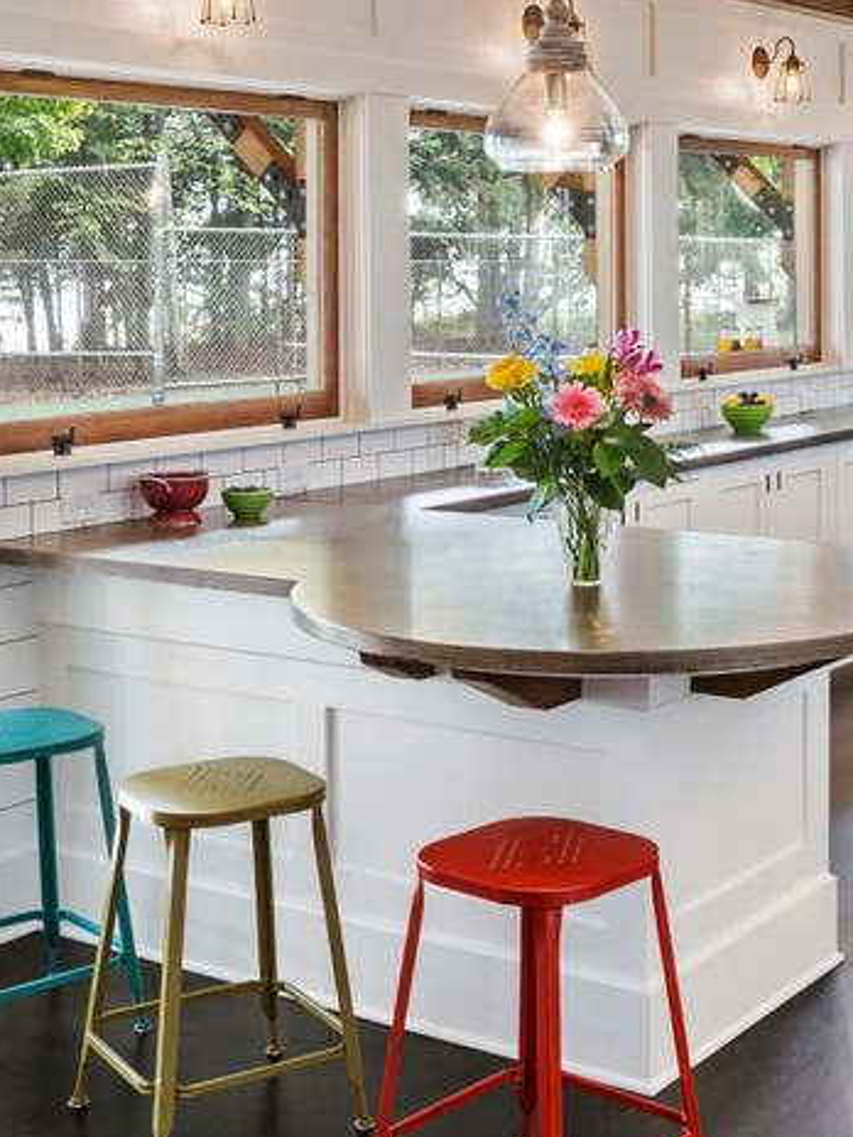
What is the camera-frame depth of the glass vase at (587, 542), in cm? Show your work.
Edge pixels: (587, 496), (587, 589)
True size parallel to the image plane ≈ 17.7 cm
Size in pixels = 589 − 496 = 93 px
Focal length ≈ 1890 px
Depth = focal length × true size / size in pixels = 1890 × 17.7 / 93 = 359.7 cm
